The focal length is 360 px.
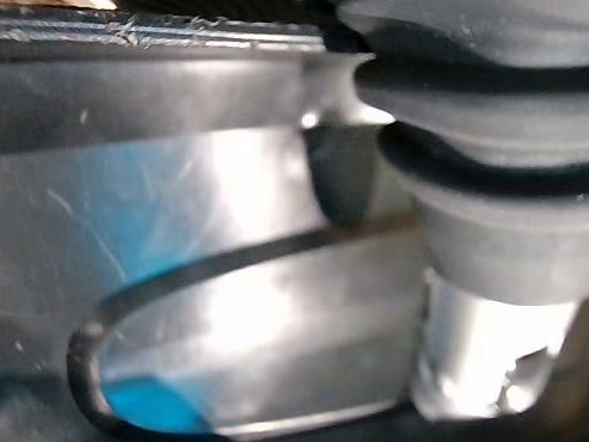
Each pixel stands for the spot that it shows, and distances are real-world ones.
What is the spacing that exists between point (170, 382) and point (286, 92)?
0.11 metres

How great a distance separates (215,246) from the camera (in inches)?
3.78

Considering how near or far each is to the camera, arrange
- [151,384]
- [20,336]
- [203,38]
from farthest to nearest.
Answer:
1. [151,384]
2. [20,336]
3. [203,38]

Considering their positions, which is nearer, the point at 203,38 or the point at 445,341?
the point at 203,38

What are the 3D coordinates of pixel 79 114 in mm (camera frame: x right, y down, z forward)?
(-42, -21, 68)

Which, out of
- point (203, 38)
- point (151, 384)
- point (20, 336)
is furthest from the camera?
point (151, 384)

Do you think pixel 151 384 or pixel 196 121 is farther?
pixel 151 384

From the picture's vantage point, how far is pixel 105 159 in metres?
0.07

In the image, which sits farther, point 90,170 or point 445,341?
point 445,341

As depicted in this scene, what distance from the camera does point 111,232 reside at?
8.4cm

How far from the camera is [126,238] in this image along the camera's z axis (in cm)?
8.6

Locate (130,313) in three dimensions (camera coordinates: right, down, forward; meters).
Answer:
(-0.045, 0.026, 0.096)

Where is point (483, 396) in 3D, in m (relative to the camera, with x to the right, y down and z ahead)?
(0.058, 0.054, 0.114)

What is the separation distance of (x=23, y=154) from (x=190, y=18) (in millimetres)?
44

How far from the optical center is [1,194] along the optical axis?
2.82 inches

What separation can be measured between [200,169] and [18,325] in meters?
0.06

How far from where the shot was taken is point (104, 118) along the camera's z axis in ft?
0.23

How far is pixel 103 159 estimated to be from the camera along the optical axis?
7.5cm

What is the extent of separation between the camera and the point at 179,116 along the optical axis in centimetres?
7.5

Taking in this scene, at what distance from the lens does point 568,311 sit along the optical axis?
8.7cm

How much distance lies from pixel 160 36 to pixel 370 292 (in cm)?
11.0
